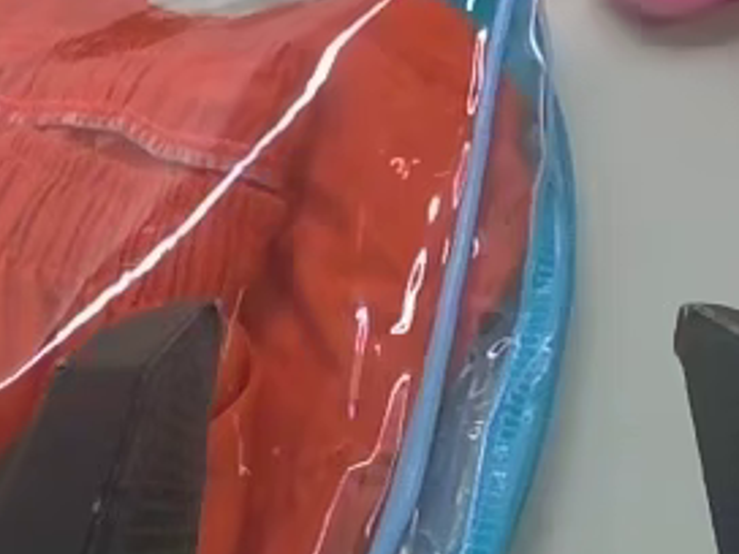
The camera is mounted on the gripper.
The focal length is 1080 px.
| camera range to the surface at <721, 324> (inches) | 3.5 |
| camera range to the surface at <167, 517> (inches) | 3.1 |
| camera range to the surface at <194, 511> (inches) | 3.4 |
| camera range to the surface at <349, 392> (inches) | 6.8 |
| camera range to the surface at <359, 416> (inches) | 6.7 |
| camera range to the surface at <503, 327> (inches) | 7.1 |
